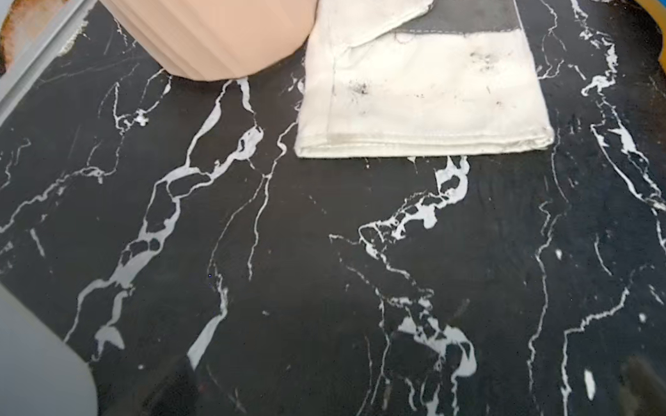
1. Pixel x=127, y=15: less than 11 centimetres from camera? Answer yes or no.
No.
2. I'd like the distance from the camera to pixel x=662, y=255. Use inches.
6.3 inches.
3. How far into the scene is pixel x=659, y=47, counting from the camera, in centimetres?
21.2 centimetres.
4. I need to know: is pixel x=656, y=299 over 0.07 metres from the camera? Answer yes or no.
Yes.
